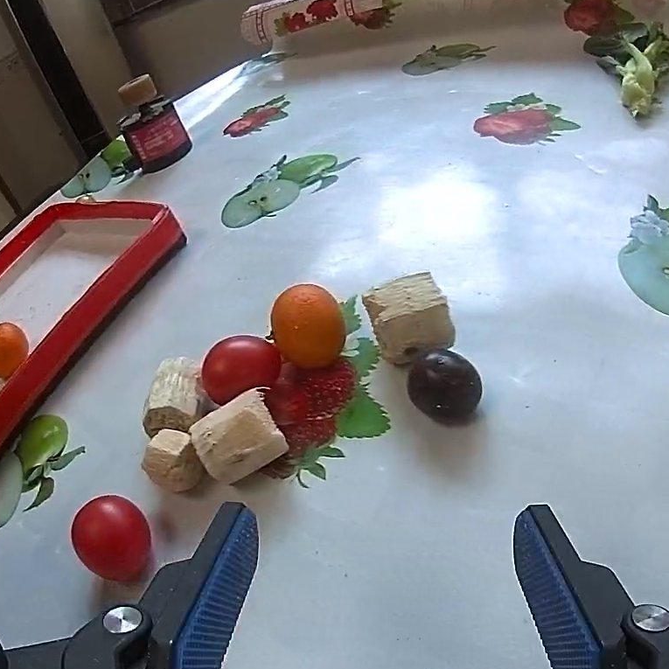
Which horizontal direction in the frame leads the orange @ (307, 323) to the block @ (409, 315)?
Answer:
Right.
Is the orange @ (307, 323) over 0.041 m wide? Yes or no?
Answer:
No.
